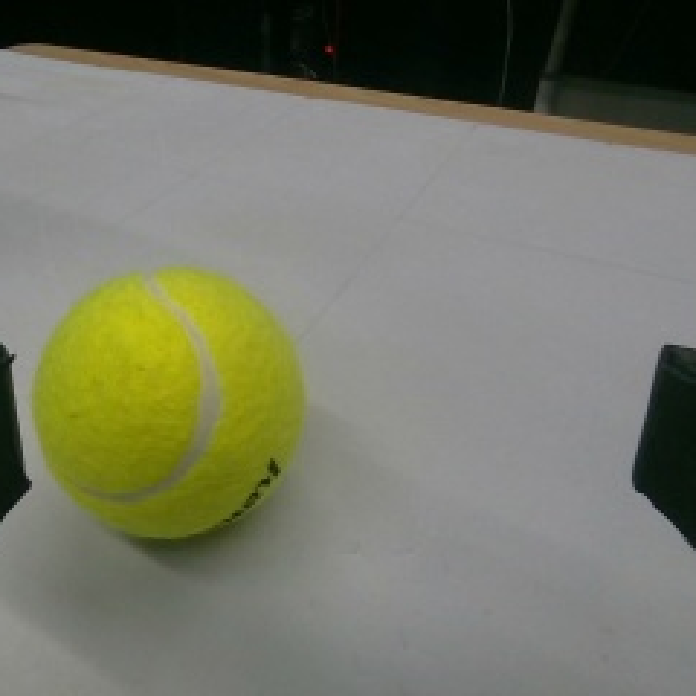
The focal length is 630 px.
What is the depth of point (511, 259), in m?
0.27
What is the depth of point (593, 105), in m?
1.41
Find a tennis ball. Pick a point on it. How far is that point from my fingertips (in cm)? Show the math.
Where the fingertips would meet: at (324, 384), depth ≈ 11.2 cm
Tennis ball: at (166, 387), depth ≈ 12.9 cm
Ahead = object depth - fingertip depth = 12.9 - 11.2 = 1.7 cm
Right of the fingertips ≈ -3.1 cm
Down from the fingertips ≈ 0.2 cm
Total distance = √(ahead² + right² + down²) = √(1.7² + (-3.1)² + 0.2²) = 3.5 cm
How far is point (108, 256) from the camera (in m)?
0.28
